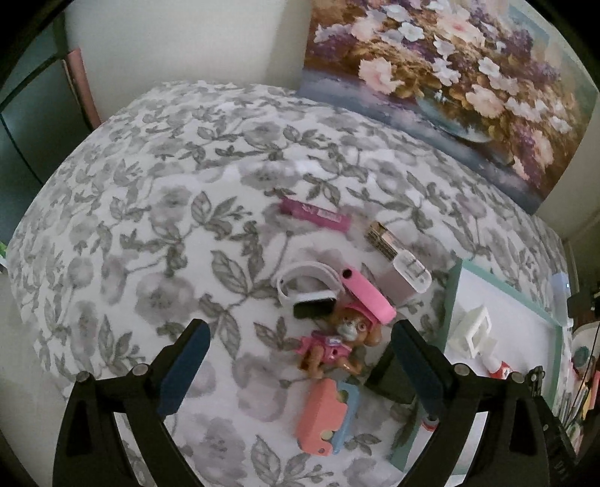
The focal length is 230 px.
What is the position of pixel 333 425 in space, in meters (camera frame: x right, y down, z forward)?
(0.027, 0.134, 0.148)

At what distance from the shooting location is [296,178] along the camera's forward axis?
28.3 cm

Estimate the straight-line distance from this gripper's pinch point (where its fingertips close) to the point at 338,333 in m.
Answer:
0.067

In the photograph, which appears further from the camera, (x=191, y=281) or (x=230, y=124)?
(x=230, y=124)

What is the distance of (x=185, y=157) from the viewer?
0.297 meters

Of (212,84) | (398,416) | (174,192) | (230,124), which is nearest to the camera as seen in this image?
(398,416)

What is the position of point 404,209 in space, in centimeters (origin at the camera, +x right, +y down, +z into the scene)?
(13.6, -6.2, 27.2)

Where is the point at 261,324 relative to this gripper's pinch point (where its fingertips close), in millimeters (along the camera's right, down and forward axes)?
(-35, 27, 72)

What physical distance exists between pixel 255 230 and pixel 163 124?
0.346 metres

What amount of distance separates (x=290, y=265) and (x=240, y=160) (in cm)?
18.2

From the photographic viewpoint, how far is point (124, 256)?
22.0 cm

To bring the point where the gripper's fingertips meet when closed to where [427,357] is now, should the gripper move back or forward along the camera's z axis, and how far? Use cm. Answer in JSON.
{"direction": "back", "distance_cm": 5.6}

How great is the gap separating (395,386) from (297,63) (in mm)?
609

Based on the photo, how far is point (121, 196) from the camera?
0.855ft

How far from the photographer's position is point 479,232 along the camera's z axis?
0.272 m

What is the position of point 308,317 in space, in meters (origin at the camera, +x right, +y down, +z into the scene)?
(0.008, 0.054, 0.203)

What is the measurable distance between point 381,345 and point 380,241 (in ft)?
0.357

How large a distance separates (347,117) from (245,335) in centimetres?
40.1

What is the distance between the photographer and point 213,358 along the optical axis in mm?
184

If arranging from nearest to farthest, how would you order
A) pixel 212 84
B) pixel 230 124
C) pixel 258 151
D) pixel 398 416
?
pixel 398 416 → pixel 258 151 → pixel 230 124 → pixel 212 84

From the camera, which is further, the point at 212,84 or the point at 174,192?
the point at 212,84

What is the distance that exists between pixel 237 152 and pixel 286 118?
12.6 cm

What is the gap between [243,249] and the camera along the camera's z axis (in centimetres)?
23.5

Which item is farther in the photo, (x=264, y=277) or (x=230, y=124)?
(x=230, y=124)

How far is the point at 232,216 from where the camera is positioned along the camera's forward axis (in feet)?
0.829

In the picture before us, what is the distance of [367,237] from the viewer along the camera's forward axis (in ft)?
0.819

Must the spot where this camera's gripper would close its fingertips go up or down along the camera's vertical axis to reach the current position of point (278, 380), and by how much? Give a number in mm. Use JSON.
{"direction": "down", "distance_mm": 73}
